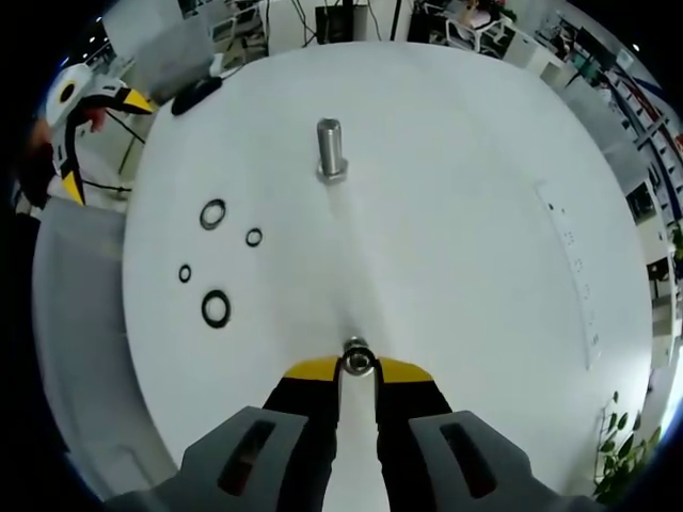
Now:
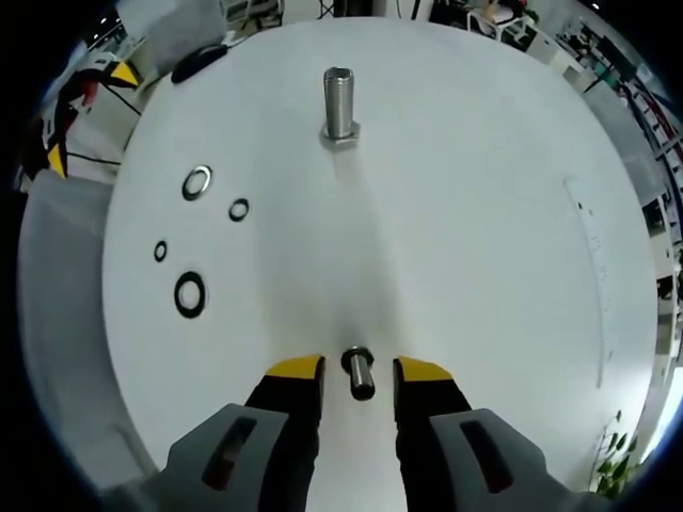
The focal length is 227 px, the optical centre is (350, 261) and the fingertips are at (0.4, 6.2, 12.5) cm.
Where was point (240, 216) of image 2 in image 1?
[255, 242]
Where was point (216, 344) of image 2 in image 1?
[241, 349]
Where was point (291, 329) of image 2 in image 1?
[304, 336]
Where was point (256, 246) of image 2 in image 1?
[270, 268]
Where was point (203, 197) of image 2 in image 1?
[220, 227]
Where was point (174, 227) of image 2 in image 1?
[195, 253]
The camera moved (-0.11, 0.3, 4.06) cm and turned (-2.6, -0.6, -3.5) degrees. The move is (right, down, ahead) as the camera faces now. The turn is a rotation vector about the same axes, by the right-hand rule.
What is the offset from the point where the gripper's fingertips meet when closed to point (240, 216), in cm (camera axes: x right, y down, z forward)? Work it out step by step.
Same point in image 1: (255, 242)
Lens distortion: too large to triangulate
Depth by eye ≈ 15.2 cm
Right of the camera ≈ -8.1 cm
Down from the camera ≈ -3.3 cm
From the fingertips = (right, down, depth) − fingertips = (-8.1, -3.3, 15.2) − (0.4, 6.2, 12.5) = (-8.5, -9.5, 2.7) cm
Between the fingers? no
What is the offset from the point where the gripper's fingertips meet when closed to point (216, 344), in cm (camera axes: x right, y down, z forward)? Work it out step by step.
Same point in image 1: (241, 349)
Lens distortion: too large to triangulate
Depth by eye ≈ 13.3 cm
Right of the camera ≈ -9.5 cm
Down from the camera ≈ 5.9 cm
From the fingertips = (right, down, depth) − fingertips = (-9.5, 5.9, 13.3) − (0.4, 6.2, 12.5) = (-9.9, -0.3, 0.8) cm
Between the fingers? no
